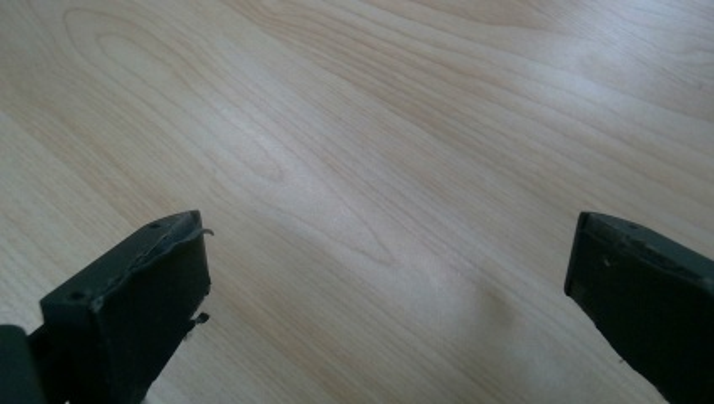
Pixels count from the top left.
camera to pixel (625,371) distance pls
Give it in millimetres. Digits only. 108
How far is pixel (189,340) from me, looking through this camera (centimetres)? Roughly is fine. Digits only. 11
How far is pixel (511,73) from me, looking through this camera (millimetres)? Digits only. 149
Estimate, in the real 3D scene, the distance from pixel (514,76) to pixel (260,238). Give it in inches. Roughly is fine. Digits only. 5
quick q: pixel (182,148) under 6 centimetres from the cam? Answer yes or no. no
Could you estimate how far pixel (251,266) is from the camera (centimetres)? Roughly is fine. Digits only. 12
